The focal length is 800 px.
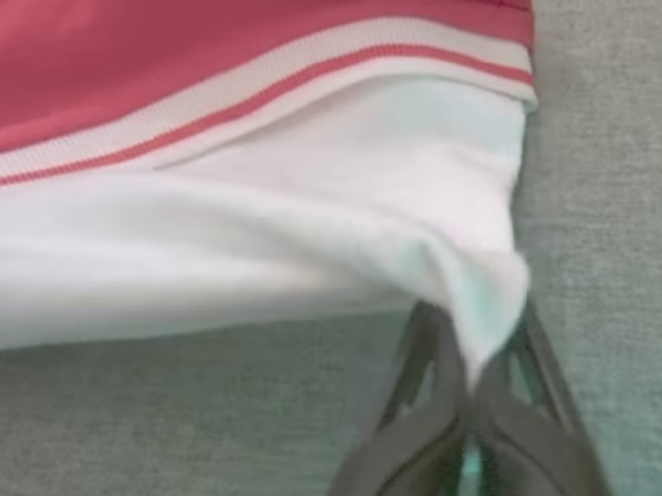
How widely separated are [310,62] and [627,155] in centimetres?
6.7

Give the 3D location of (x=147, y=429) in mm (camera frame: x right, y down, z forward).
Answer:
(-30, 30, 138)

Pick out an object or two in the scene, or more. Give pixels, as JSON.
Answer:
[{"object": "white fabric", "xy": [140, 240]}]

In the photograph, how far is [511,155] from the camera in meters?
0.152

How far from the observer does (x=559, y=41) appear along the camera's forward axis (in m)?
0.181

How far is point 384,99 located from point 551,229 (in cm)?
4.2

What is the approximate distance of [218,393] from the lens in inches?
5.46

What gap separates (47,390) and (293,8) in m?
0.089

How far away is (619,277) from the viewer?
0.445 ft

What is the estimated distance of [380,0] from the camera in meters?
0.169

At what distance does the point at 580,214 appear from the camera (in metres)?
0.146

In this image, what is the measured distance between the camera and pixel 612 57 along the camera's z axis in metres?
0.174

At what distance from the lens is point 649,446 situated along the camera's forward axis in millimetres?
116

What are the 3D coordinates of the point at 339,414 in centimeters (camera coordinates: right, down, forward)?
(0.2, 2.7, 13.1)

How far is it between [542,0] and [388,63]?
0.189 ft
